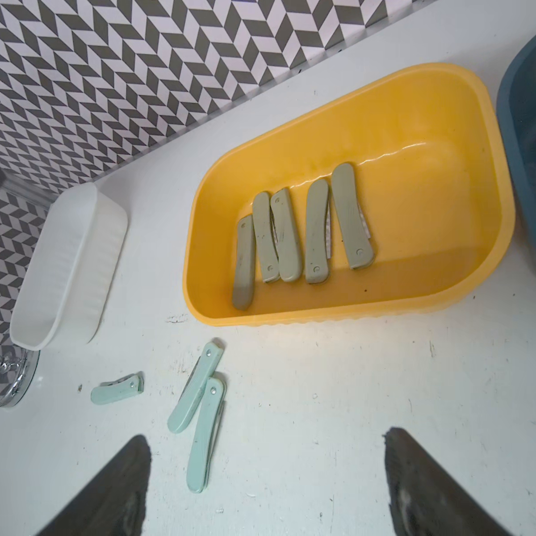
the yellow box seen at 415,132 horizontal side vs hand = right
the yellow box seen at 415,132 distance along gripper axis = 21.0 centimetres
